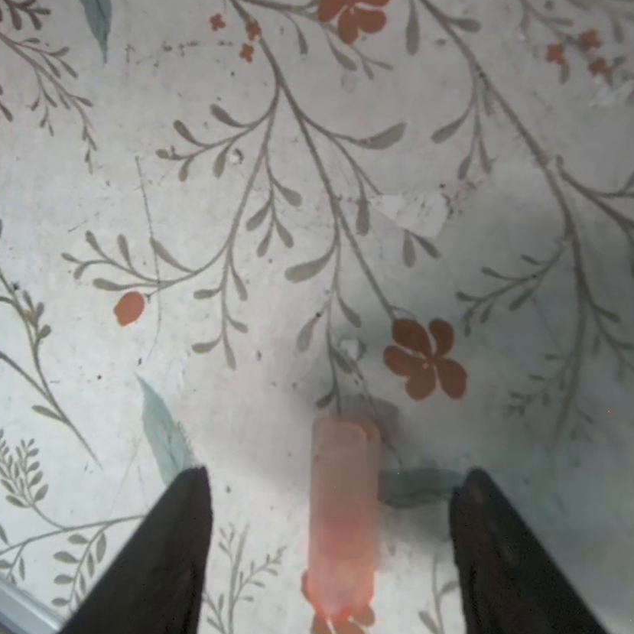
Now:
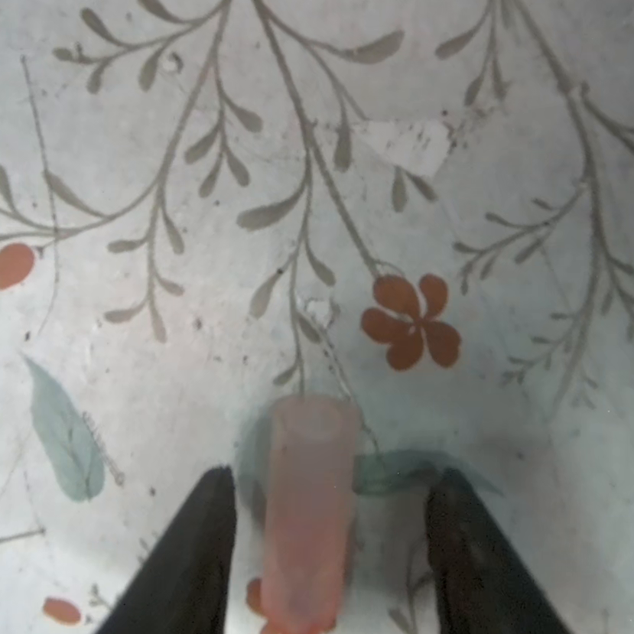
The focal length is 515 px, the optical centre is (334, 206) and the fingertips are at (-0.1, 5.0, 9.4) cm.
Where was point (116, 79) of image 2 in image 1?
[198, 170]
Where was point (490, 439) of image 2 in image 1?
[498, 464]
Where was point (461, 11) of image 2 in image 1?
[450, 105]
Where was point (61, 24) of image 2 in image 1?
[161, 132]
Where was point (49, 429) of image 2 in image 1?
[154, 434]
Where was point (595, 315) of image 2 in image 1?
[585, 357]
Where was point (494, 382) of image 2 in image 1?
[498, 413]
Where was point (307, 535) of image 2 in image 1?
[342, 534]
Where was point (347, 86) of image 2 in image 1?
[363, 167]
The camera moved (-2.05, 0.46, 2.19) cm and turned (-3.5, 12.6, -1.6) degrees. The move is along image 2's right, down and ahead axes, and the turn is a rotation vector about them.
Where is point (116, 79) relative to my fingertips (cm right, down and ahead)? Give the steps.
Same point in image 1: (198, 170)
Lens distortion: small
Without the rotation = (198, 170) rotated by (3.5, -12.6, 1.6) degrees = (67, 128)
Disparity in x = 67 - 116 = -49 px
Pixels from centre = 67 - 334 = -267 px
Depth = (focal length * move right - pixels from centre * move ahead) / disparity = (515 * (-2.05) - (-267) * 2.19) / (-49) = (-1055.75 - (-584.73)) / (-49) = -471.02 / (-49) = 9.6 cm
Right of the camera: about -4.1 cm
Down from the camera: about -2.2 cm
From the fingertips = (right, down, depth) - fingertips = (-4.1, -2.2, 9.6) - (-0.1, 5.0, 9.4) = (-4.0, -7.2, 0.2) cm
Between the fingers? no
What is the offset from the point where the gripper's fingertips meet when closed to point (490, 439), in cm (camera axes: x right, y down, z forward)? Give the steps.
Same point in image 1: (498, 464)
Lens distortion: small
Without the rotation = (498, 464) rotated by (3.5, -12.6, 1.6) degrees = (371, 419)
Disparity in x = 371 - 490 = -119 px
Pixels from centre = 371 - 334 = 37 px
Depth = (focal length * move right - pixels from centre * move ahead) / disparity = (515 * (-2.05) - 37 * 2.19) / (-119) = (-1055.75 - 81.03) / (-119) = -1136.78 / (-119) = 9.6 cm
Right of the camera: about 2.9 cm
Down from the camera: about 4.1 cm
From the fingertips = (right, down, depth) - fingertips = (2.9, 4.1, 9.6) - (-0.1, 5.0, 9.4) = (3.0, -0.9, 0.2) cm
Between the fingers? maybe
